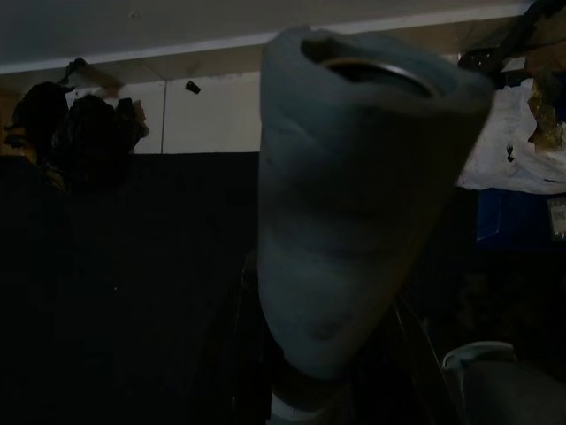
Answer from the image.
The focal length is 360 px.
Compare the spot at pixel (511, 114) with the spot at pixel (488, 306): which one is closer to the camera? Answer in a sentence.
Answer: Pretty sure it's the spot at pixel (511, 114).
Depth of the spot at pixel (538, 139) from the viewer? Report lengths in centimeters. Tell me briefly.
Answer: Depth: 50.4 cm.
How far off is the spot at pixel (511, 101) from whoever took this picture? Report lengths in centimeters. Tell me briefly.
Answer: Looks like 51.5 cm.
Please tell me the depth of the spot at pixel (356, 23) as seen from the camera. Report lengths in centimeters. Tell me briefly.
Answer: 58.9 cm, roughly.
